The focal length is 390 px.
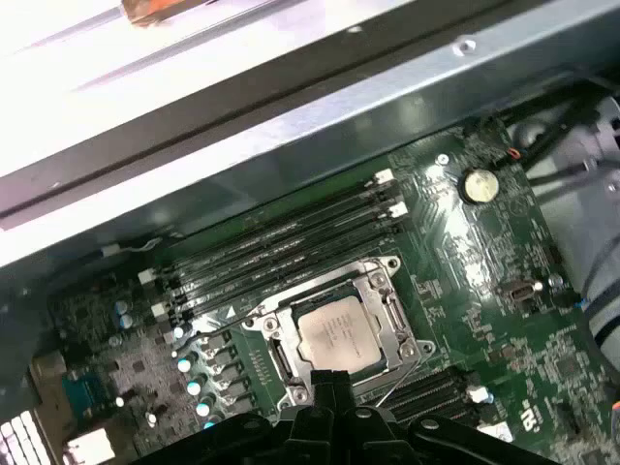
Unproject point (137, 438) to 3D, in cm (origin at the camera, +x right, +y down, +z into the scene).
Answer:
(-10.6, 12.5, 23.6)

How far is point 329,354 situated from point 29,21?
0.931 ft

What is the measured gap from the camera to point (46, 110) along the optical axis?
0.259 m

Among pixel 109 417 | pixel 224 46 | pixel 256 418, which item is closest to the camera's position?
pixel 256 418

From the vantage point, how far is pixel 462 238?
0.235 metres

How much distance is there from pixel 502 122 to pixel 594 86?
58 mm

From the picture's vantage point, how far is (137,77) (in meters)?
0.259

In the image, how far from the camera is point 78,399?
0.753 ft

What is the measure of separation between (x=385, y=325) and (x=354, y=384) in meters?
0.041

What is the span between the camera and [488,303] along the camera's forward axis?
23.4 cm

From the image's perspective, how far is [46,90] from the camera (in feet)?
0.848

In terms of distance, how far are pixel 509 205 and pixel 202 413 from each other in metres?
0.227

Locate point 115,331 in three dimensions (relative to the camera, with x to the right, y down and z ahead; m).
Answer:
(-0.119, 0.059, 0.236)

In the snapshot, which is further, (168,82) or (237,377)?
(168,82)

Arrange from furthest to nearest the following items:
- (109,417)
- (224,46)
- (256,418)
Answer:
(224,46) → (109,417) → (256,418)

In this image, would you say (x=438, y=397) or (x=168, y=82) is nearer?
(x=438, y=397)

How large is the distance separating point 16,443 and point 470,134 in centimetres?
30.6

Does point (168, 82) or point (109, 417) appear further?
point (168, 82)

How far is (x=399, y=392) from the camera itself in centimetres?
23.1

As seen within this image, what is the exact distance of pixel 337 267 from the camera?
23.2 centimetres

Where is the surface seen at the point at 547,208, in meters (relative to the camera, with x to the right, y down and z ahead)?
(0.155, -0.018, 0.247)

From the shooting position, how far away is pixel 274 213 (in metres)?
0.234

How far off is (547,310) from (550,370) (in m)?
0.037
